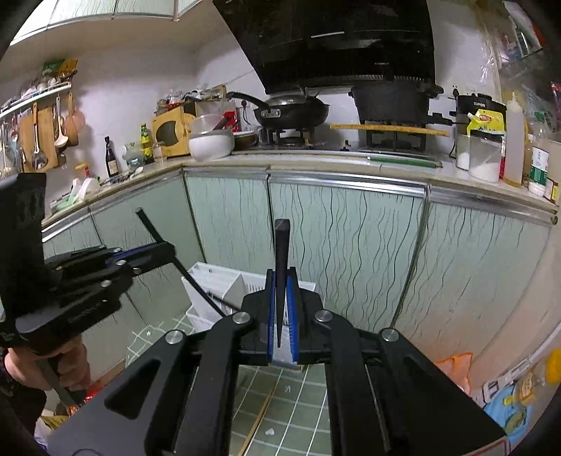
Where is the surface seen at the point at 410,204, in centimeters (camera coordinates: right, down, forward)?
(31.3, -4.7, 44.2)

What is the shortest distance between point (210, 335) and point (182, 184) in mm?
934

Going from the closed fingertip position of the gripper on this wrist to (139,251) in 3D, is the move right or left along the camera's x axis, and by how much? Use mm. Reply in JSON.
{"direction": "left", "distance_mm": 111}

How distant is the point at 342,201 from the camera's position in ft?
1.78

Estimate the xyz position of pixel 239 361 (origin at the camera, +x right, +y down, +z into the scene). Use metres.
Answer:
(-0.014, 0.049, 0.065)

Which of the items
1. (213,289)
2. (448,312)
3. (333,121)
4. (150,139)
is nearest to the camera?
(213,289)

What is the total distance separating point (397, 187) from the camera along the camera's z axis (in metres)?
0.45

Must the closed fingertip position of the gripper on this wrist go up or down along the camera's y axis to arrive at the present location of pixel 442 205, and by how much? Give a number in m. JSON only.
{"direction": "up", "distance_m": 0.079}

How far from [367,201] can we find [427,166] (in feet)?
0.64

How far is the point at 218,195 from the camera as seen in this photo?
794 mm

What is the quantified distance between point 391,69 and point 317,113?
34.6 cm

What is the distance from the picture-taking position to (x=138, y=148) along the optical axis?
1.08 m

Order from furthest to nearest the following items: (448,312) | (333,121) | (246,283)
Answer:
(333,121), (448,312), (246,283)

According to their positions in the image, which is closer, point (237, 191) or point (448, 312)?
point (448, 312)

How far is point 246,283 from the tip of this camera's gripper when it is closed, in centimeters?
27.5

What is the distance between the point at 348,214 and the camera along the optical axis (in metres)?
0.55

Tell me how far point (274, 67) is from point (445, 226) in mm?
1033

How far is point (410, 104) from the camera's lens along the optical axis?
0.51 m

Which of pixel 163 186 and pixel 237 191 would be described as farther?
pixel 163 186

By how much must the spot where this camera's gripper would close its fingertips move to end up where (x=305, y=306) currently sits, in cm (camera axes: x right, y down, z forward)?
(1.1, 0.0, -3.9)

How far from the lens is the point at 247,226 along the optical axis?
0.78 m

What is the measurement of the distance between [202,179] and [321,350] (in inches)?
33.10

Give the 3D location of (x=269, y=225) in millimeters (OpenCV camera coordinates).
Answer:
(-28, 3, 715)

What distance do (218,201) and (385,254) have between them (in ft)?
2.02

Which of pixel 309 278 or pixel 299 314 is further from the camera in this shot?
pixel 309 278

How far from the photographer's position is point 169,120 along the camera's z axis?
1.03 metres

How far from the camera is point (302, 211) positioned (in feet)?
2.05
